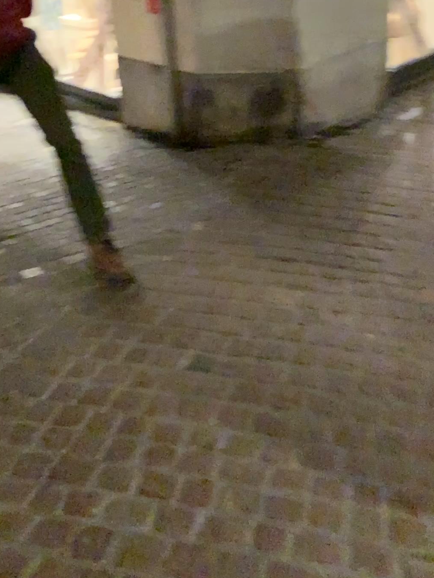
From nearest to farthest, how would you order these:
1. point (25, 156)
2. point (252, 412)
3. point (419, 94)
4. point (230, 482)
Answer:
point (230, 482) → point (252, 412) → point (25, 156) → point (419, 94)

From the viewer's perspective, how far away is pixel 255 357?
2.18 m

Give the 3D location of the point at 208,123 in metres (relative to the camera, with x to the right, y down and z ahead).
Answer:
(-0.05, -1.02, 4.09)

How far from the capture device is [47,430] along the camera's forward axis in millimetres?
1910

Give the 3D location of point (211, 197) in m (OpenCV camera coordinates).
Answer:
(-0.03, -0.46, 3.36)

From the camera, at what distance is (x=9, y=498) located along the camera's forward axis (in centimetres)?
169

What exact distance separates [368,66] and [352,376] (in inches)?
112

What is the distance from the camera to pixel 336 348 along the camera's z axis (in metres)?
2.21

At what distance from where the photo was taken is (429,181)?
342cm

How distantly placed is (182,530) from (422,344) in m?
1.03

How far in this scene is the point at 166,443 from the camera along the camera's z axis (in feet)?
6.07

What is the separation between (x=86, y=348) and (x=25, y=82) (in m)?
1.07

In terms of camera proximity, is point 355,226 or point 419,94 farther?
point 419,94

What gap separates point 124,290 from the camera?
2589 mm

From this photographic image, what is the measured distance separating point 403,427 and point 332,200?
1.58 meters

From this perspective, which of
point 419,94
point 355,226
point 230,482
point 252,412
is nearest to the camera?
point 230,482

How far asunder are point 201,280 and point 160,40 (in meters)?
2.17

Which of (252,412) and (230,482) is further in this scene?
(252,412)

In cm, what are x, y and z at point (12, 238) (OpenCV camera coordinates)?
(-96, -23, 313)

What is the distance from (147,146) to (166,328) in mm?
2245

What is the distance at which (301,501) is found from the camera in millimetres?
1665

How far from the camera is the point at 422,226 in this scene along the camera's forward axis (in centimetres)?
296
